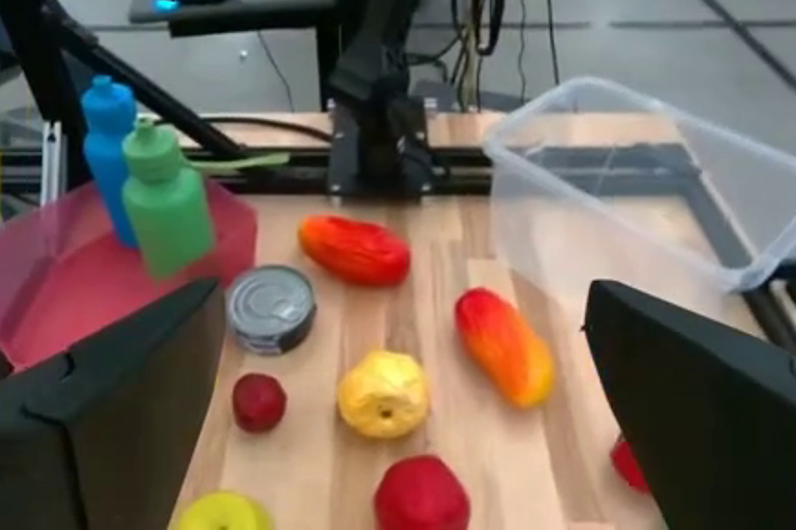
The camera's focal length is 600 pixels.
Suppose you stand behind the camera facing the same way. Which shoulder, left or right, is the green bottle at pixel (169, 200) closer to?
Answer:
Left
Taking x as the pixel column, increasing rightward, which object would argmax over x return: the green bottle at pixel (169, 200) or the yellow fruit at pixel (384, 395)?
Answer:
The yellow fruit
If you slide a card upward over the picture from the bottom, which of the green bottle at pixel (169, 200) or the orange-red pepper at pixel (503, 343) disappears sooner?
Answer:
The orange-red pepper
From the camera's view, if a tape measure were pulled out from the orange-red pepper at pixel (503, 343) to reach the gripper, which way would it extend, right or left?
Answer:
Left
